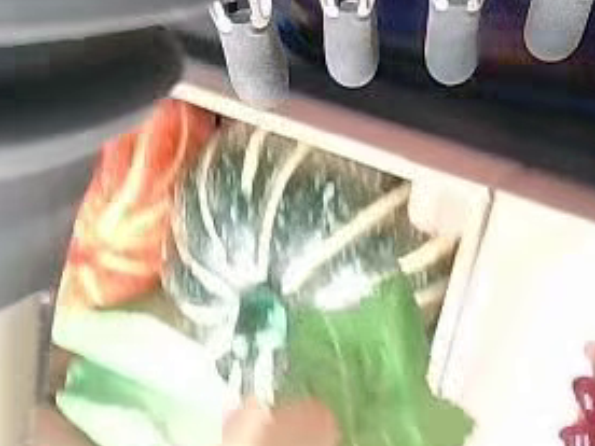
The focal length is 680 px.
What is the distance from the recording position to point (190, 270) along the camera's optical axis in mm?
492

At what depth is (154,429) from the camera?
2.010 ft

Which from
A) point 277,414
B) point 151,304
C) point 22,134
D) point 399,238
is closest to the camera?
point 22,134

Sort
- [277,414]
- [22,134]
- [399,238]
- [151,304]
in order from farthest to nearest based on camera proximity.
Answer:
1. [151,304]
2. [399,238]
3. [277,414]
4. [22,134]

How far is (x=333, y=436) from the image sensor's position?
0.090 meters

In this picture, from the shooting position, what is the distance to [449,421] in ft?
0.344

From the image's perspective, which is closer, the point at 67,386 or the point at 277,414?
the point at 277,414

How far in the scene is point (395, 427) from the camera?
9.4 centimetres

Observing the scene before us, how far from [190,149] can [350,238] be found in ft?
0.488

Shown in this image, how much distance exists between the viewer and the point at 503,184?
36.6 cm

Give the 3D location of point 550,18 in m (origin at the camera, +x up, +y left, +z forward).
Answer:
(0.048, -0.059, 0.154)

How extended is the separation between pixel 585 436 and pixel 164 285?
32.6 cm

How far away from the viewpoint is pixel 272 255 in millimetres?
431

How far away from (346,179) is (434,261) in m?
0.071

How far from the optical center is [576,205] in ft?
1.143

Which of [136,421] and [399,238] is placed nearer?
[399,238]

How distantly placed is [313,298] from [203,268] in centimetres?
9.8

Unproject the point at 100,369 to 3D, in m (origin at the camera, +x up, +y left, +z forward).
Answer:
(-0.129, 0.171, 0.633)

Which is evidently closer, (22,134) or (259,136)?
(22,134)

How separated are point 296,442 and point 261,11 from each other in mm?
122

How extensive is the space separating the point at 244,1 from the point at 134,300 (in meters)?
0.420

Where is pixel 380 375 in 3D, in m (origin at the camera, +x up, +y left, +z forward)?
(-0.023, -0.013, 0.103)

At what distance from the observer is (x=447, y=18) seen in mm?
166
